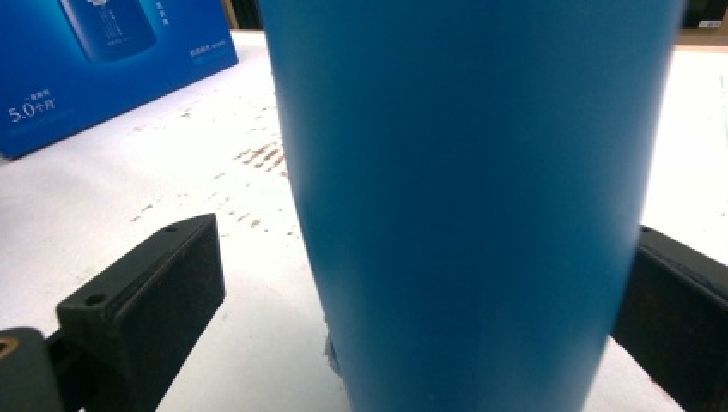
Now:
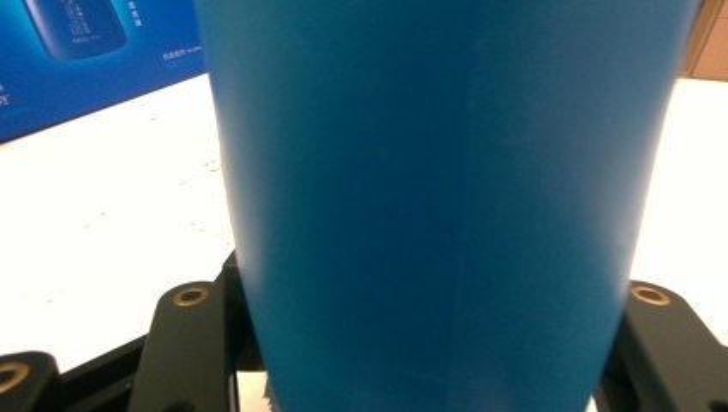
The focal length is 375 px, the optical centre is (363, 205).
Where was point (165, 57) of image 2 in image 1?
[192, 53]
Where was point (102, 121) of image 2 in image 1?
[137, 118]
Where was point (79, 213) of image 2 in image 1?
[127, 207]
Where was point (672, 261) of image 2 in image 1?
[706, 236]
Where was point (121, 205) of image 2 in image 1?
[163, 197]
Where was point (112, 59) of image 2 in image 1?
[143, 58]
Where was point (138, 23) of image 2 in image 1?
[165, 22]
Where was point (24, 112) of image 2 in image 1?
[68, 114]
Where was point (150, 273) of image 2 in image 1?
hidden
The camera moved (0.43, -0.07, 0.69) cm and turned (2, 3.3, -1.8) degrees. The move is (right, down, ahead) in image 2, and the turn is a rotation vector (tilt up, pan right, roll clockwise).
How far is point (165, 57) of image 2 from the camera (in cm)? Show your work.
Same point in image 1: (192, 53)
Lens distortion: small
Without the rotation = (192, 53) rotated by (-2, -3.3, 1.8) degrees = (173, 58)
Disparity in x = 173 - 165 = 8 px, too small to triangulate
Depth by eye: about 38.7 cm
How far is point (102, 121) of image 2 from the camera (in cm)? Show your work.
Same point in image 1: (137, 118)
Lens distortion: small
Without the rotation = (137, 118) rotated by (-2, -3.3, 1.8) degrees = (111, 121)
Disparity in x = 111 - 102 = 9 px, too small to triangulate
Depth by eye: about 32.9 cm
